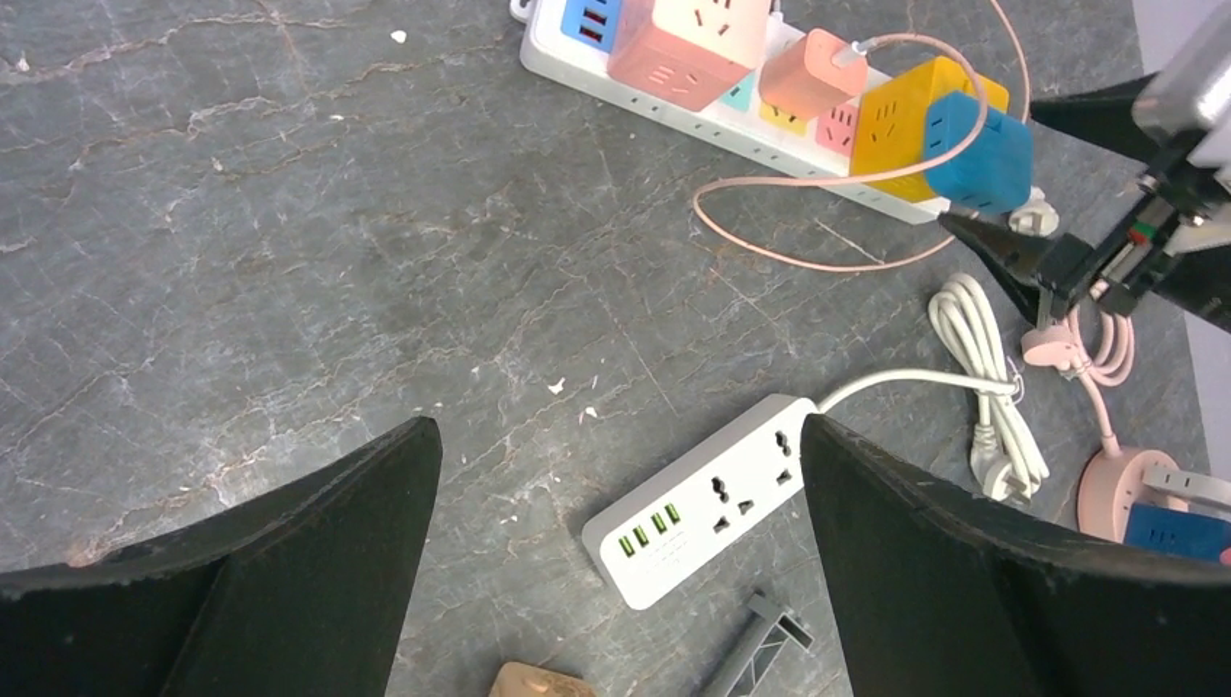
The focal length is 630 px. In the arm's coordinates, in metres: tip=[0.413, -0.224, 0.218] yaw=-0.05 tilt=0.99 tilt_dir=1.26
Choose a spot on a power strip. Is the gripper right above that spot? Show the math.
Power strip: at (698, 504)
Going straight down, the gripper lands at: (482, 405)
Offset right in the image ≈ 0.117 m
Offset up in the image ≈ -0.057 m
Image right, in the arm's axes = (cos(yaw), sin(yaw)) = (cos(-0.05), sin(-0.05)) = (0.999, -0.050)
Image up, in the arm's axes = (-sin(yaw), cos(yaw)) = (0.050, 0.999)
Move = offset right × image right + offset up × image up = 0.117 × (0.999, -0.050) + (-0.057) × (0.050, 0.999) = (0.114, -0.063) m
Target = tip + move = (0.413, -0.224) + (0.114, -0.063) = (0.527, -0.287) m
Distance to move = √(0.114² + (-0.063)²) = 0.130 m
Lined up (within 0.02 m)? 0.130 ≥ 0.02, so no
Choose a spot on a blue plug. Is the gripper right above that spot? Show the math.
Blue plug: at (980, 180)
Going straight down, the gripper lands at: (482, 405)
Offset right in the image ≈ 0.240 m
Offset up in the image ≈ 0.116 m
Image right, in the arm's axes = (cos(yaw), sin(yaw)) = (cos(-0.05), sin(-0.05)) = (0.999, -0.050)
Image up, in the arm's axes = (-sin(yaw), cos(yaw)) = (0.050, 0.999)
Move = offset right × image right + offset up × image up = 0.240 × (0.999, -0.050) + 0.116 × (0.050, 0.999) = (0.246, 0.104) m
Target = tip + move = (0.413, -0.224) + (0.246, 0.104) = (0.659, -0.120) m
Distance to move = √(0.246² + 0.104²) = 0.267 m
Lined up (within 0.02 m)? 0.267 ≥ 0.02, so no
